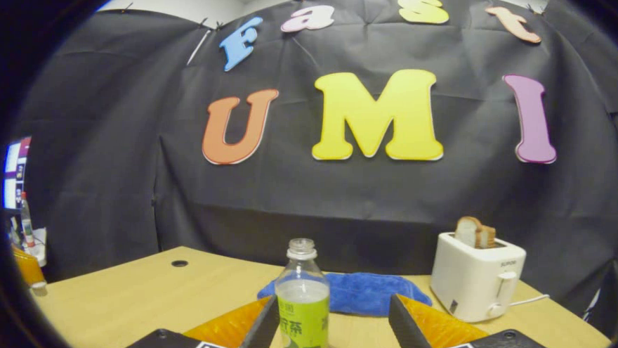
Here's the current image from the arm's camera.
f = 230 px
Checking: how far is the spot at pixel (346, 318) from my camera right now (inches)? About 13 inches.
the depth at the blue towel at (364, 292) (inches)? About 16 inches.
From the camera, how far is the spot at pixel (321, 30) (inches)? About 28 inches.
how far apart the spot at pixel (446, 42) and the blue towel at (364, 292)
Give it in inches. About 35 inches.
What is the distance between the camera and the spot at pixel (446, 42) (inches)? About 21 inches.
